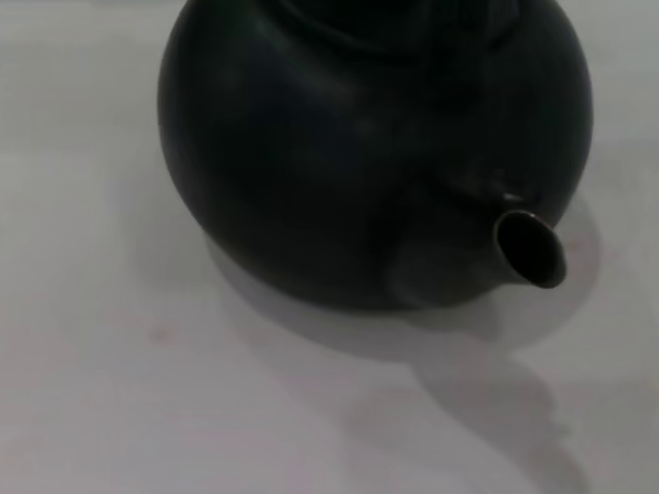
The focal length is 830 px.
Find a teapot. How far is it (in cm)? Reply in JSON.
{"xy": [376, 130], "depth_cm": 21.0}
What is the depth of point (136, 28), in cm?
36.5
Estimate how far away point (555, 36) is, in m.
0.238
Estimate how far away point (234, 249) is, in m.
0.244
